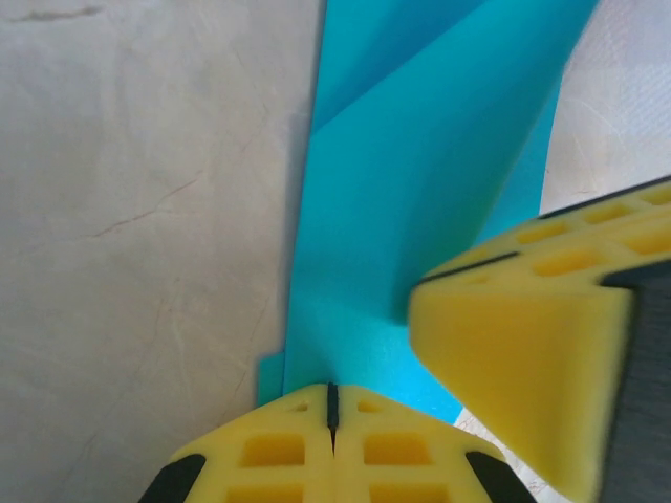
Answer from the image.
What's the approach distance from the fingertips to the teal-blue paper near x=417, y=140 in mm? Answer in a sentence.
Answer: Looking down the gripper's axis, the fingertips are behind the teal-blue paper near x=417, y=140 by 24 millimetres.
You're looking through the wrist camera. How would you move to aim straight at the teal-blue paper near x=417, y=140 in mm? Answer in a sentence.
Answer: Aligning the claw with the teal-blue paper near x=417, y=140 in the tool frame takes 19 millimetres right and 55 millimetres up.
